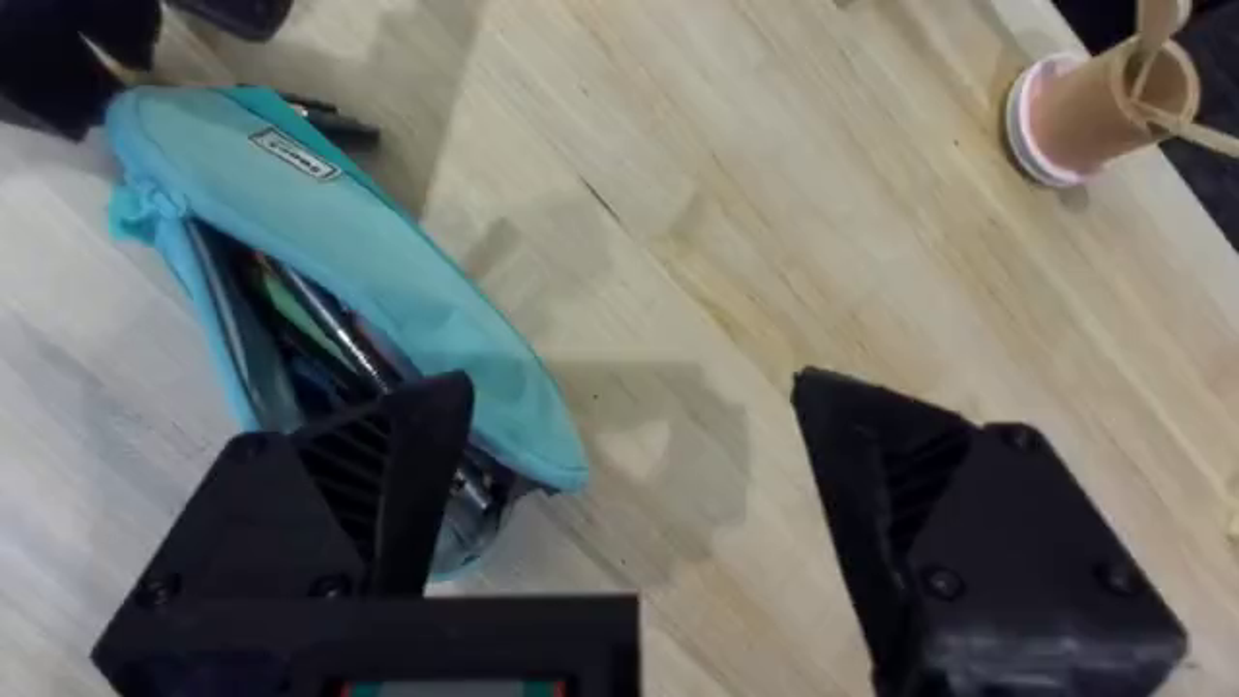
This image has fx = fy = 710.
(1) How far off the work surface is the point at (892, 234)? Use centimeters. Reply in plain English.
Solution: Its height is 0.0 centimeters.
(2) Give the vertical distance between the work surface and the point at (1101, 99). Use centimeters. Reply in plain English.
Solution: It's 6.4 centimeters up.
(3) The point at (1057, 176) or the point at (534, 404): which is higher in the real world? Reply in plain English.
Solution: It's the point at (534, 404).
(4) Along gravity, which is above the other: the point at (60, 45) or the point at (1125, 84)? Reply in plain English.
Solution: It's the point at (60, 45).
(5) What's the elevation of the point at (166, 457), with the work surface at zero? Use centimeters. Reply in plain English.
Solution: Its height is 0.0 centimeters.
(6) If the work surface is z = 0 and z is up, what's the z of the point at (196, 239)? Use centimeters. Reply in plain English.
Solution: Its height is 9.6 centimeters.
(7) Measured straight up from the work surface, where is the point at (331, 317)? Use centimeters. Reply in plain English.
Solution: It's 4.4 centimeters up.
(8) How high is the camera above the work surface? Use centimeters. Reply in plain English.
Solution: The camera is at 36.4 centimeters.
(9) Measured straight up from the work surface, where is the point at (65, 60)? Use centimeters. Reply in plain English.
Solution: Its height is 9.5 centimeters.
